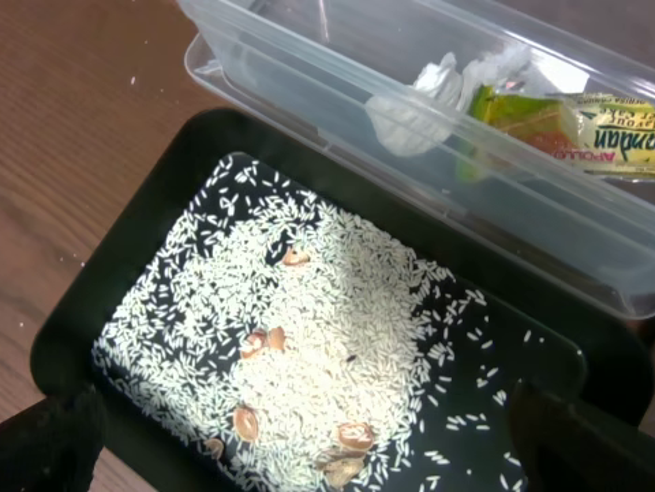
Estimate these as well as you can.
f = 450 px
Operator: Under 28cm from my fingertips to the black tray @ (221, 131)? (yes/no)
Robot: yes
